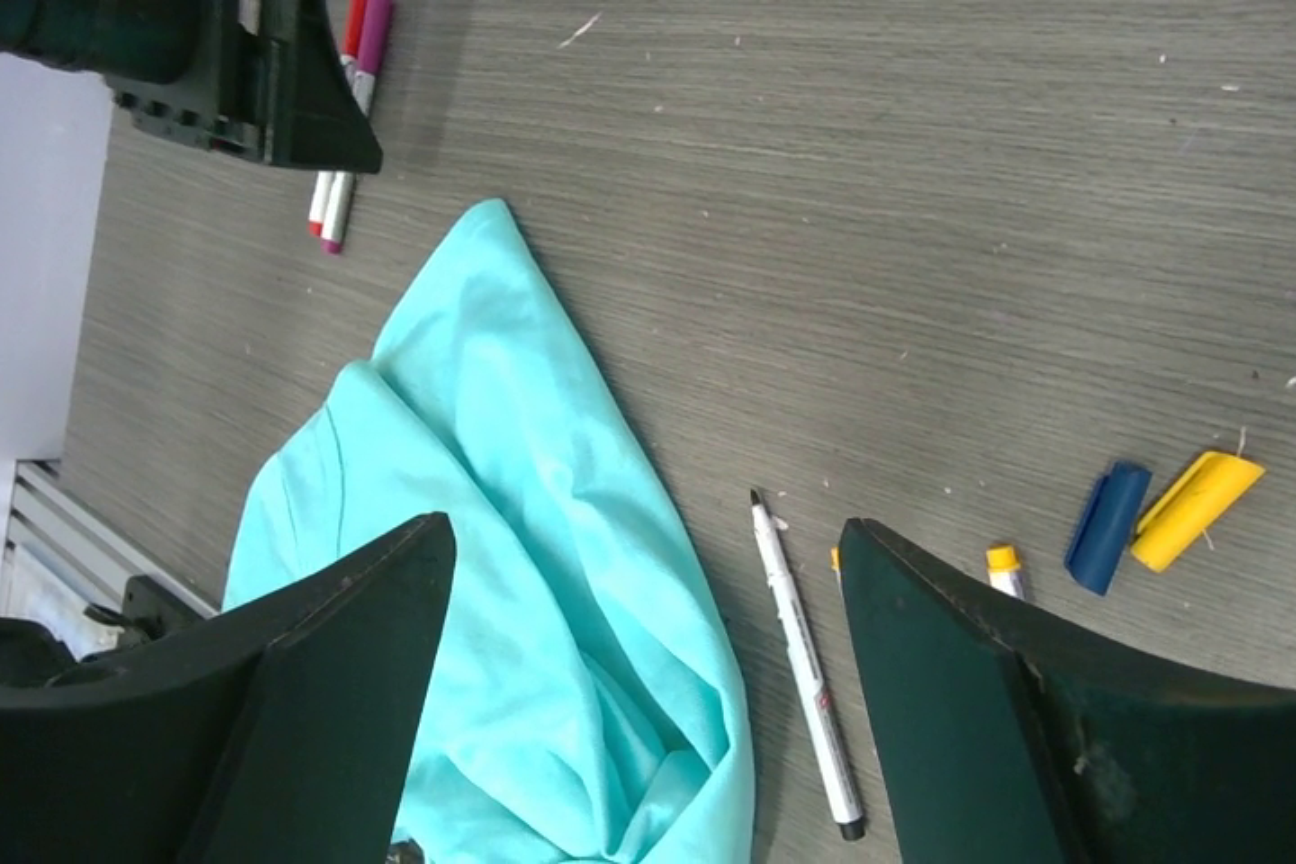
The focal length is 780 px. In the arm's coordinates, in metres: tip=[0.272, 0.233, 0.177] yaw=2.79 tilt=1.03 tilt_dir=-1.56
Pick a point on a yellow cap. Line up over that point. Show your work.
Yellow cap: at (1194, 508)
Spot straight below the gripper: (874, 510)
Offset right in the image ≈ 0.098 m
Offset up in the image ≈ 0.002 m
Image right, in the arm's axes = (cos(yaw), sin(yaw)) = (cos(2.79), sin(2.79)) = (-0.939, 0.344)
Image up, in the arm's axes = (-sin(yaw), cos(yaw)) = (-0.344, -0.939)
Move = offset right * image right + offset up * image up = 0.098 * (-0.939, 0.344) + 0.002 * (-0.344, -0.939) = (-0.093, 0.032) m
New position = tip + move = (0.272, 0.233) + (-0.093, 0.032) = (0.179, 0.265) m
Length of the move = sqrt((-0.093)^2 + 0.032^2) = 0.098 m
Lined up already (within 0.02 m)? 0.098 >= 0.02, so no
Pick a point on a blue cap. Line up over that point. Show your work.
Blue cap: at (1104, 526)
Spot straight below the gripper: (874, 510)
Offset right in the image ≈ 0.074 m
Offset up in the image ≈ -0.004 m
Image right, in the arm's axes = (cos(yaw), sin(yaw)) = (cos(2.79), sin(2.79)) = (-0.939, 0.344)
Image up, in the arm's axes = (-sin(yaw), cos(yaw)) = (-0.344, -0.939)
Move = offset right * image right + offset up * image up = 0.074 * (-0.939, 0.344) + (-0.004) * (-0.344, -0.939) = (-0.068, 0.029) m
New position = tip + move = (0.272, 0.233) + (-0.068, 0.029) = (0.204, 0.262) m
Length of the move = sqrt((-0.068)^2 + 0.029^2) = 0.074 m
Lined up already (within 0.02 m)? 0.074 >= 0.02, so no
